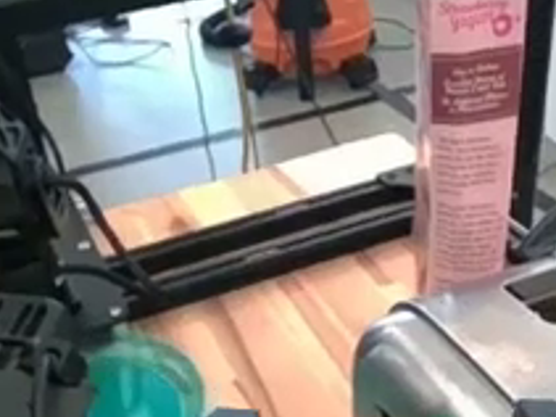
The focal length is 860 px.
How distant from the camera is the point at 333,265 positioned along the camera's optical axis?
28.12 inches

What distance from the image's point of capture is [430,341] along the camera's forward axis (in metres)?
0.337

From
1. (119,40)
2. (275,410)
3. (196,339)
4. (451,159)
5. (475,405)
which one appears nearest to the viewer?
(475,405)

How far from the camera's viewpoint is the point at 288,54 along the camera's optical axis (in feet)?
10.530

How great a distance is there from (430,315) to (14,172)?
0.323m

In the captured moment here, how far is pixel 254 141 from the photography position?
2.899m

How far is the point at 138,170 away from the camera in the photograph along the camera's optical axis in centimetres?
272.3

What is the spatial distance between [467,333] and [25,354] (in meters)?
0.225

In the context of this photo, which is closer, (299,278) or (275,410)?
(275,410)

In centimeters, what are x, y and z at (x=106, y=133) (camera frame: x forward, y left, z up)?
(296.7, 58.2, 25.1)

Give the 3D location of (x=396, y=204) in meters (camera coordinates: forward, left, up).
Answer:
(0.769, -0.108, 0.003)

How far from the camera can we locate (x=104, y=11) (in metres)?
1.070

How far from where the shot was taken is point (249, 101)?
313.3 cm

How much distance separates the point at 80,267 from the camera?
65.4 cm

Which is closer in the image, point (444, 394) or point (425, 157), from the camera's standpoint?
point (444, 394)

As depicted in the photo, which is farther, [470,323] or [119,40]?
[119,40]

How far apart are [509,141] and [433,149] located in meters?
0.043

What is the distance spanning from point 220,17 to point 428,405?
3.309m

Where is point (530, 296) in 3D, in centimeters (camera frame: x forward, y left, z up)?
(36.2, -10.9, -3.8)

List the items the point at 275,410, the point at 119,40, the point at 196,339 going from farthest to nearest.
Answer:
1. the point at 119,40
2. the point at 196,339
3. the point at 275,410

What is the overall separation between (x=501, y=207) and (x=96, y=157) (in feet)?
7.957

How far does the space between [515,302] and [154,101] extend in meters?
2.922

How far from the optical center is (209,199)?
2.719 feet
